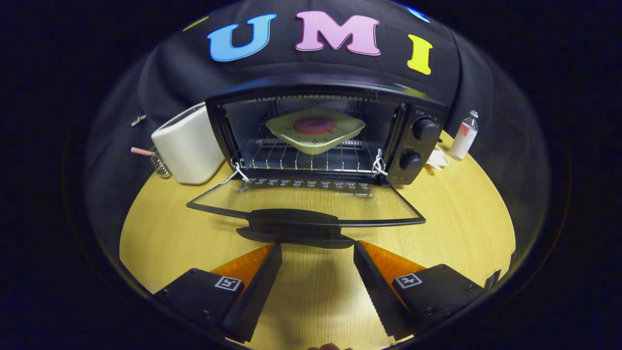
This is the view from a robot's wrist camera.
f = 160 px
How far off is the point at (x=211, y=142) from whoever took this picture? (Unit: millimetres) ~277 millimetres
Find the depth of the point at (x=251, y=94). (Unit: millimetres) ~150 millimetres
What's the camera's distance to the point at (x=365, y=202)? (Unit: millimetres) ~260 millimetres
From the camera's point of view, which is nearer: the point at (x=291, y=289) or the point at (x=356, y=230)? The point at (x=291, y=289)
What distance separates the point at (x=313, y=286) from the camera? (Unit: millimetres) ~162 millimetres
the depth at the point at (x=385, y=102)? (Unit: millimetres) ~154 millimetres
